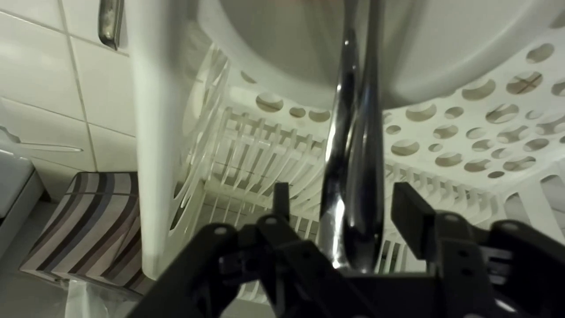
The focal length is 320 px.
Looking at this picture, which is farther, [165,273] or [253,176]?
[253,176]

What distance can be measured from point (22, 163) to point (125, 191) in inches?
6.48

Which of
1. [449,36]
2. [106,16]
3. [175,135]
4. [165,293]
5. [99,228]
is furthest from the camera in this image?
[99,228]

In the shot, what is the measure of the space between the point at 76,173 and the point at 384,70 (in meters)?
0.449

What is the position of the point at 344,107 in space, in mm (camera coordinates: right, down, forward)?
(23, -20, 123)

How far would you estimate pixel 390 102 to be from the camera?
0.126 m

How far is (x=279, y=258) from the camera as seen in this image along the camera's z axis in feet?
0.316

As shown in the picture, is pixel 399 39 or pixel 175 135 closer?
pixel 399 39

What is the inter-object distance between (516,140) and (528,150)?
0.019 m

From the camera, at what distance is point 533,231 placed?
11.4 centimetres

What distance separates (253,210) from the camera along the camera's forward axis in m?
0.442

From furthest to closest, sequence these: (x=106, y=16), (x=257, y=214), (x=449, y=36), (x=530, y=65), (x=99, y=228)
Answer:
(x=257, y=214)
(x=99, y=228)
(x=106, y=16)
(x=530, y=65)
(x=449, y=36)

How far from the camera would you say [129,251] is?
1.179 feet

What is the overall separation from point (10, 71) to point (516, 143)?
0.454 metres

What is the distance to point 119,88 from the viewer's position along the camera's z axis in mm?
299

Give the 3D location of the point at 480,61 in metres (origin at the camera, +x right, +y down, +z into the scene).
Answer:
(0.065, -0.033, 0.108)

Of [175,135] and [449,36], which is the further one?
[175,135]

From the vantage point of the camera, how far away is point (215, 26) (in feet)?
0.373

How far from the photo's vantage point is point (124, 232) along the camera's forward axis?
36.0 cm

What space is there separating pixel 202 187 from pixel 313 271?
322 mm

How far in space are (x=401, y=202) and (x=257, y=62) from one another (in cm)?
9.5

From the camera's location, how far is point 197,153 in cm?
32.9

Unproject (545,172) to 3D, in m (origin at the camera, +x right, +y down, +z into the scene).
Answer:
(0.231, 0.010, 0.287)
